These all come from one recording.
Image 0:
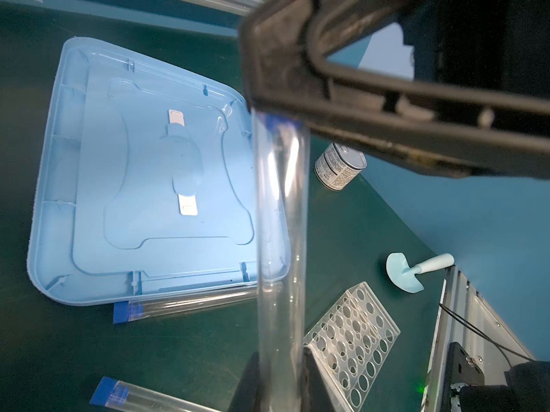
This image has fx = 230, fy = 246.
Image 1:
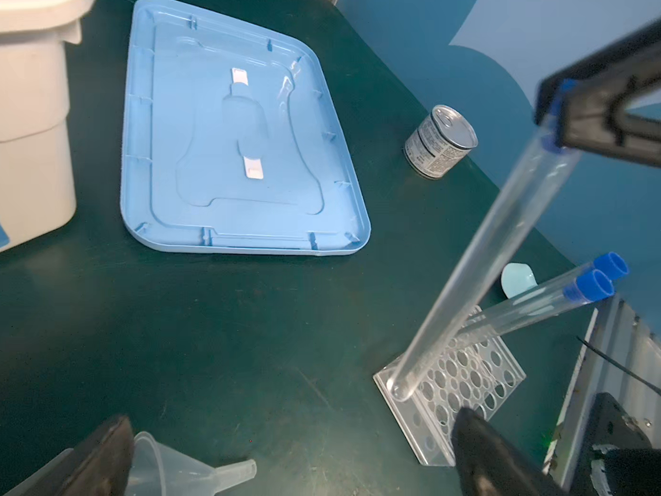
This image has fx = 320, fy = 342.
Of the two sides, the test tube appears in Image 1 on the right.
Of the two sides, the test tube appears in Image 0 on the left.
